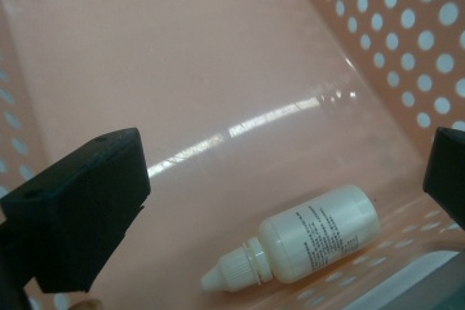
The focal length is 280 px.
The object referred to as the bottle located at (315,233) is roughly 8.7 centimetres long.
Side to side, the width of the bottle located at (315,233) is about 3.0 centimetres.
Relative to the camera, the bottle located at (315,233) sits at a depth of 12.4 centimetres.
